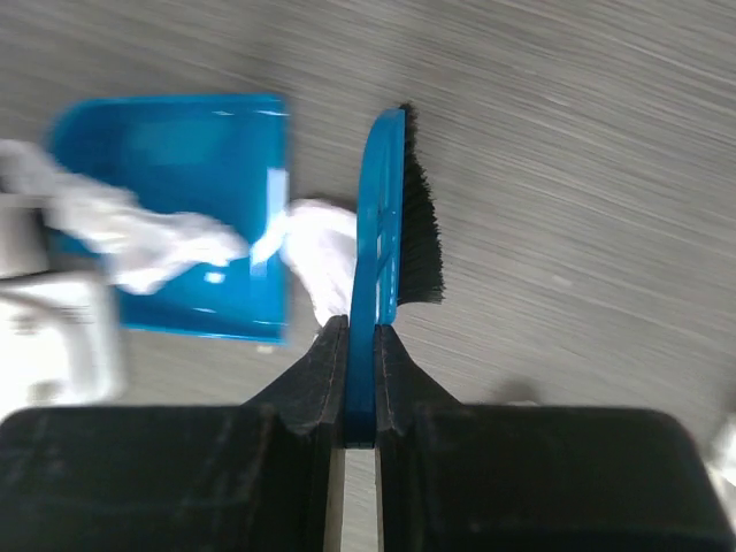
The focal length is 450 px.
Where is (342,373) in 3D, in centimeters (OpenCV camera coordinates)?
(-0.6, 2.2, 10.0)

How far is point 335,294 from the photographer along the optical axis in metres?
0.24

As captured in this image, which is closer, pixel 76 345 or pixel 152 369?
pixel 76 345

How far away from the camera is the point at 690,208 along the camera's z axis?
22.2 cm

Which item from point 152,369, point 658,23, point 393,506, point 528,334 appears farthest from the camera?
point 152,369

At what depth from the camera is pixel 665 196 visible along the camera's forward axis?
221 millimetres

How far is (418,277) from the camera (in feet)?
0.80

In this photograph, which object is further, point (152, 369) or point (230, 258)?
point (152, 369)

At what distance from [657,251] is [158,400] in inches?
11.94

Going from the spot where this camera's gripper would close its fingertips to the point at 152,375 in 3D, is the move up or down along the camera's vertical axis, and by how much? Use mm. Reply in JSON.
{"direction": "down", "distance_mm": 45}

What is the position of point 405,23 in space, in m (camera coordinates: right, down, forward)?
(0.017, -0.117, 0.208)

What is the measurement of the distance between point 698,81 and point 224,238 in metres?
0.24

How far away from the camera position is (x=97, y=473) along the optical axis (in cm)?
3.1

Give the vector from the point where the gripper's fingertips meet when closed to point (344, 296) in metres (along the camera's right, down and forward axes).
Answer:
(-0.011, -0.007, 0.094)

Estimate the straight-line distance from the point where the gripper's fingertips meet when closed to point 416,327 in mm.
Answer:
110

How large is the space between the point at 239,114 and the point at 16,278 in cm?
14.3

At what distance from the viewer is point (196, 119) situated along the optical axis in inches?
9.03

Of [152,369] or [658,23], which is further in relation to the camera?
[152,369]

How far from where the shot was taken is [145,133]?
0.769 feet

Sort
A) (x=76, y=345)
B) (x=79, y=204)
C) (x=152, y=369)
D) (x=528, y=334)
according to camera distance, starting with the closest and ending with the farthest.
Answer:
(x=76, y=345), (x=79, y=204), (x=528, y=334), (x=152, y=369)

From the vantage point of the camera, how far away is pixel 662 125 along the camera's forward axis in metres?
0.21

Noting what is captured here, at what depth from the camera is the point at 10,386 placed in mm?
115

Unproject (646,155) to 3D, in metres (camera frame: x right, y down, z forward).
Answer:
(0.135, -0.058, 0.217)

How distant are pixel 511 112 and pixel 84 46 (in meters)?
0.21

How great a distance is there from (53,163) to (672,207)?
1.015ft

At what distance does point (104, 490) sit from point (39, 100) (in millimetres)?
277

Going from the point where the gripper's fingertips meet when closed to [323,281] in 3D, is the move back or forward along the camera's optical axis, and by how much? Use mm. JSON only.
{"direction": "forward", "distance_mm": 94}
